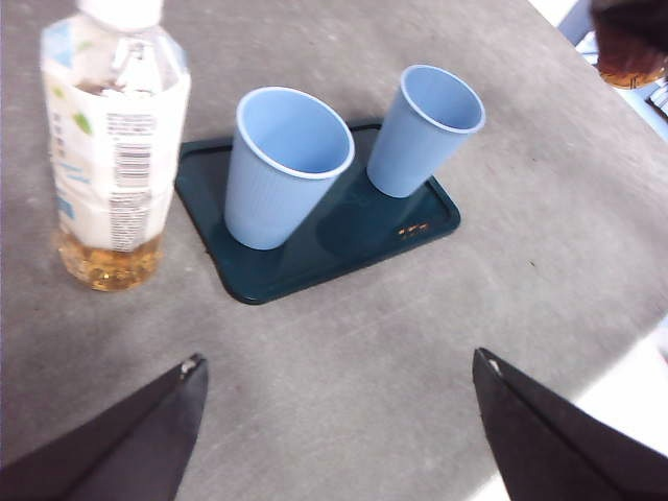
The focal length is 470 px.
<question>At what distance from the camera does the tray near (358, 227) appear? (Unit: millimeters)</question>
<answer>Somewhere near 447 millimeters.</answer>
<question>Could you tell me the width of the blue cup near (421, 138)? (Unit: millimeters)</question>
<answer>Best guess: 70 millimeters.</answer>
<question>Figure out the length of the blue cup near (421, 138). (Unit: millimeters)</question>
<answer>Somewhere around 123 millimeters.</answer>
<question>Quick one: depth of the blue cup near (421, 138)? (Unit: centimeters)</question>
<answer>Looks like 41.3 centimeters.</answer>
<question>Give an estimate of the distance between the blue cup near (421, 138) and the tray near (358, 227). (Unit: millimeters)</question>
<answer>I'd say 98 millimeters.</answer>
